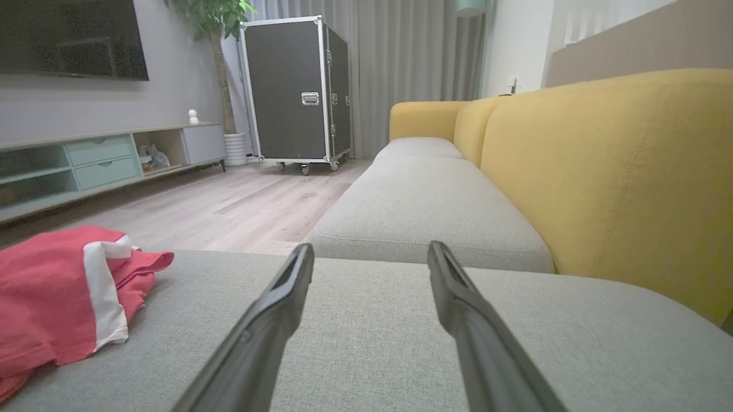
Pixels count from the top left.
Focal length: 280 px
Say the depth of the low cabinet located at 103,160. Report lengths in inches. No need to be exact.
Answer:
70 in
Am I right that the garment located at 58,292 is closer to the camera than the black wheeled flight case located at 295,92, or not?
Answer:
yep
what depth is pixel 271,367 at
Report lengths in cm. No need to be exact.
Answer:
7 cm
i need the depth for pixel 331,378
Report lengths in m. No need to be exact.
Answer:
0.24 m
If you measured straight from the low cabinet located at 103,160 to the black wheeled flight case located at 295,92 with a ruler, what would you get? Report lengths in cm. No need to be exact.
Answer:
147 cm
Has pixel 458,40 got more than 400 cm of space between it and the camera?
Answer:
nope
